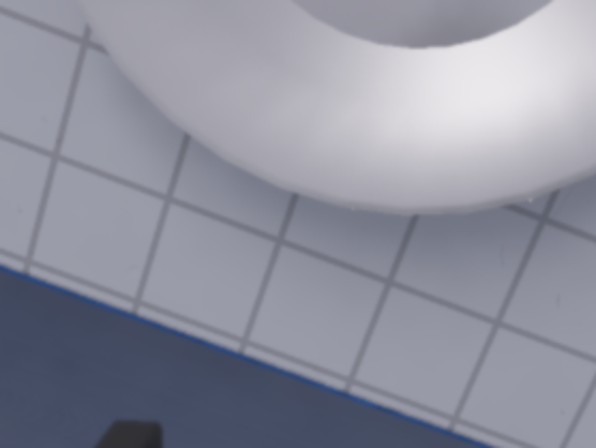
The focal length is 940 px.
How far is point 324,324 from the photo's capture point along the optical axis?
0.996 ft

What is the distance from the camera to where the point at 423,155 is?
265mm

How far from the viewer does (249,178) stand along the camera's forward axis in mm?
295

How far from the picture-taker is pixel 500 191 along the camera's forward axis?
0.845ft

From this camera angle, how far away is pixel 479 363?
0.298 metres

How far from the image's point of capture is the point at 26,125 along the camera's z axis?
0.303 metres
